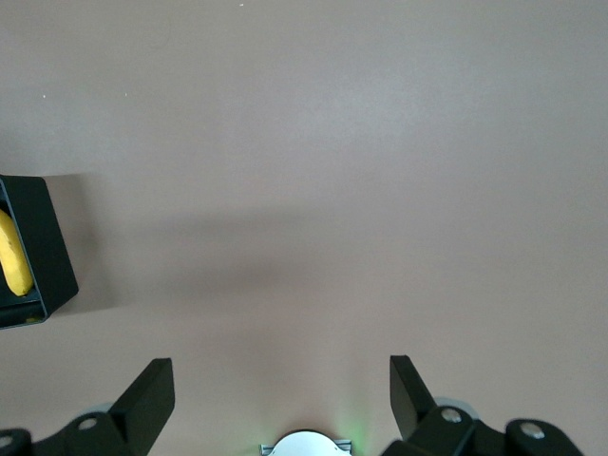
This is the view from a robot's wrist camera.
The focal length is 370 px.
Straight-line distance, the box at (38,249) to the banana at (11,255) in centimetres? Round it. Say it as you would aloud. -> three centimetres
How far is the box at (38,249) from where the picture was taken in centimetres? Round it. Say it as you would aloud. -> fifty-eight centimetres
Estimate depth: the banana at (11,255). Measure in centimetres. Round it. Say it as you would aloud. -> fifty-five centimetres
